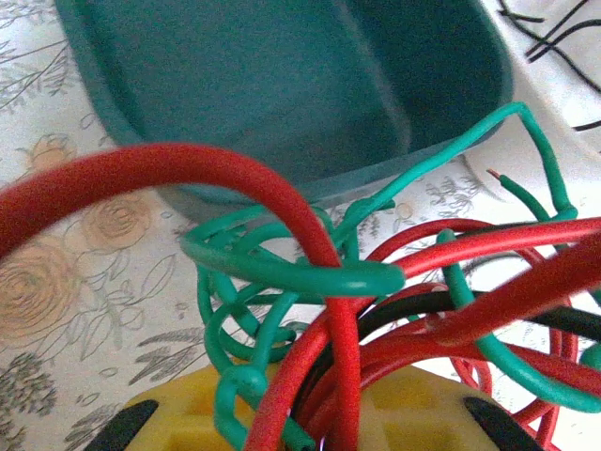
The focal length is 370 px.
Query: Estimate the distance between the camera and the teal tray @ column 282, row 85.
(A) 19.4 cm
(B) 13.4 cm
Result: (A) 19.4 cm
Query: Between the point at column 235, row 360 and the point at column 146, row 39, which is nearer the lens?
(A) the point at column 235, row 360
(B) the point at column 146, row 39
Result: (A) the point at column 235, row 360
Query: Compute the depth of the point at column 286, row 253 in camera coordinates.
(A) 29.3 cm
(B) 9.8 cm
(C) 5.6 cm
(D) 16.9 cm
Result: (D) 16.9 cm
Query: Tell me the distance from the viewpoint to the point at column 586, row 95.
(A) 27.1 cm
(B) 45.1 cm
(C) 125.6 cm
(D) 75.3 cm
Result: (A) 27.1 cm
